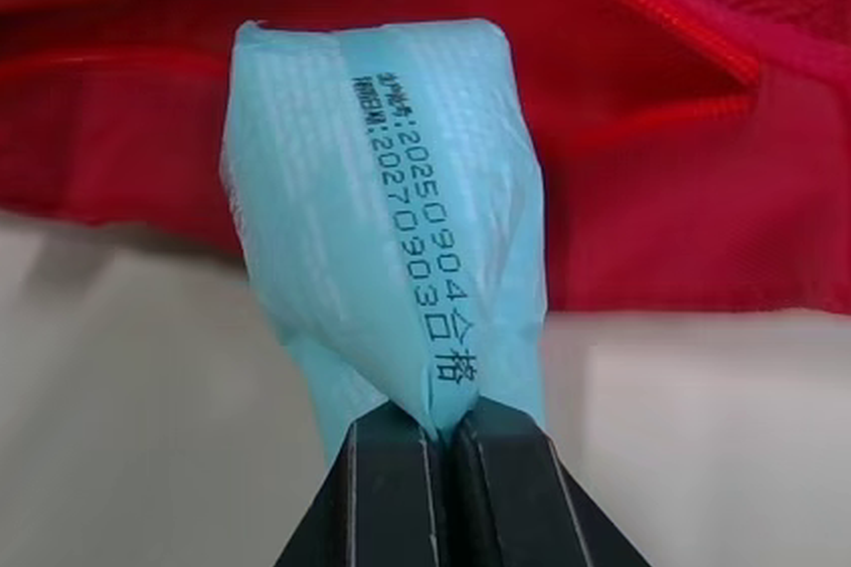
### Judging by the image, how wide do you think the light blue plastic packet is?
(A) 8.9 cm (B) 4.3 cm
(B) 4.3 cm

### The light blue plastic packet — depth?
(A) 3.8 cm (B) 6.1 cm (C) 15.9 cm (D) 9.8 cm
(D) 9.8 cm

